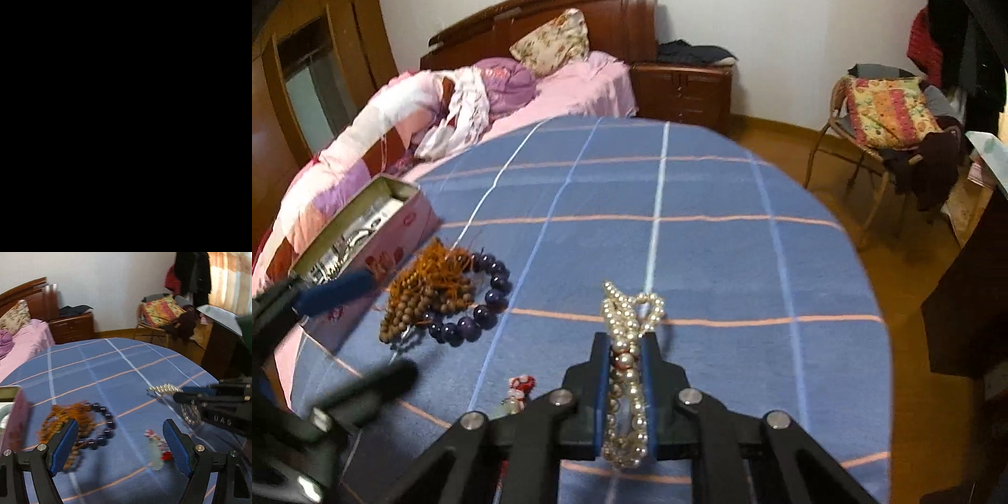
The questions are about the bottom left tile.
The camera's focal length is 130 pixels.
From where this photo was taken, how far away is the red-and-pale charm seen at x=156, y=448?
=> ~16 cm
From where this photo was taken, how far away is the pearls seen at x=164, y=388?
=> ~21 cm
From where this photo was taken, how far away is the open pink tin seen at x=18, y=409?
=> ~16 cm
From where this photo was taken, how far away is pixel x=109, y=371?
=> ~29 cm
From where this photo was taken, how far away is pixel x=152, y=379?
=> ~27 cm
